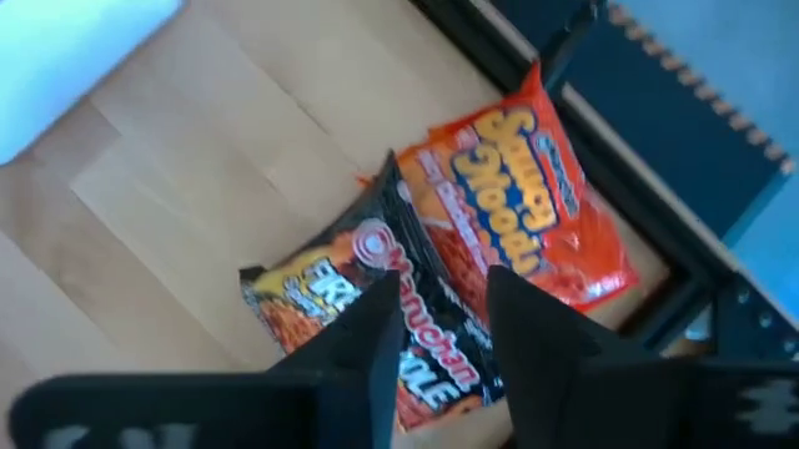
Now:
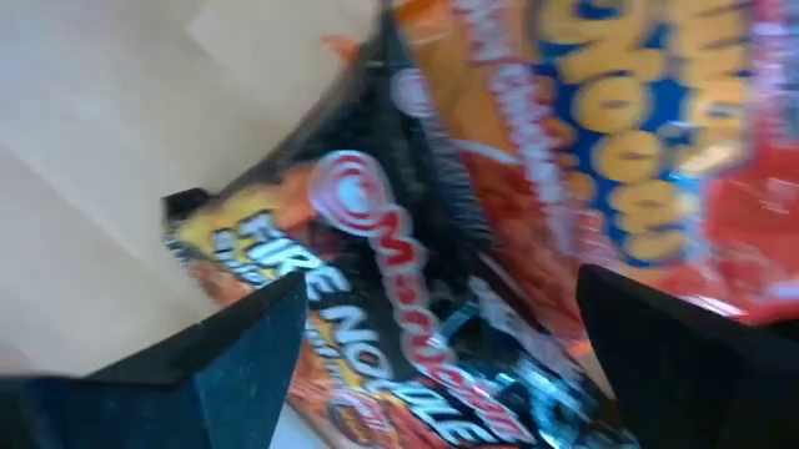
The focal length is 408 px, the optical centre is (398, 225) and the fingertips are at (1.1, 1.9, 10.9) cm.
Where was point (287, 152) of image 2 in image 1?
[336, 226]
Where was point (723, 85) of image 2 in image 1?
[537, 189]
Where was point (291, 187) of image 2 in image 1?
[340, 243]
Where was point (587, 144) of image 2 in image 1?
[483, 217]
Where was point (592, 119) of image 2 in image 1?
[484, 204]
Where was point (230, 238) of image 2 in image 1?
[297, 280]
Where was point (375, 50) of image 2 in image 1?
[390, 174]
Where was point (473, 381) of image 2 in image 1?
[444, 335]
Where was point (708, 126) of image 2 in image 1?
[535, 206]
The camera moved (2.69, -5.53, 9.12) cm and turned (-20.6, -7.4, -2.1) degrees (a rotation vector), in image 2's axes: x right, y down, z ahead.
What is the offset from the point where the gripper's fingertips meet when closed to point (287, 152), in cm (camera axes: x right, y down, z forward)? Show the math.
In image 1: (336, 226)
Lens distortion: small
Corrected for the turn = (336, 226) rotated by (20.6, 7.4, 2.1) degrees = (390, 72)
Shift in x = 390 - 287 = 103 px
Pixels from centre = 390 - 398 = -8 px
Depth = (focal length * move right - pixels from centre * move ahead) / shift = (408 * 2.69 - (-8) * 9.12) / 103 = (1097.52 - (-72.96)) / 103 = 1170.48 / 103 = 11.4 cm
Right of the camera = (x - centre x) * depth / focal length = (287 - 398) * 11.4 / 408 = -3.1 cm
Down from the camera = (y - centre y) * depth / focal length = (152 - 225) * 11.4 / 408 = -2.0 cm
From the fingertips = (right, down, depth) - fingertips = (-3.1, -2.0, 11.4) - (1.1, 1.9, 10.9) = (-4.2, -3.9, 0.5) cm
Is that point where the fingertips would close? no
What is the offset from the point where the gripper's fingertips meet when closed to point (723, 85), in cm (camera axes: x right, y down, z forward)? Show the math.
In image 1: (537, 189)
Lens distortion: small
Corrected for the turn = (537, 189) rotated by (20.6, 7.4, 2.1) degrees = (623, 29)
Shift in x = 623 - 723 = -100 px
Pixels from centre = 623 - 398 = 225 px
Depth = (focal length * move right - pixels from centre * move ahead) / shift = (408 * 2.69 - 225 * 9.12) / (-100) = (1097.52 - 2052) / (-100) = -954.48 / (-100) = 9.5 cm
Right of the camera = (x - centre x) * depth / focal length = (723 - 398) * 9.5 / 408 = 7.6 cm
Down from the camera = (y - centre y) * depth / focal length = (85 - 225) * 9.5 / 408 = -3.3 cm
From the fingertips = (right, down, depth) - fingertips = (7.6, -3.3, 9.5) - (1.1, 1.9, 10.9) = (6.5, -5.2, -1.4) cm
Is that point where the fingertips would close? no
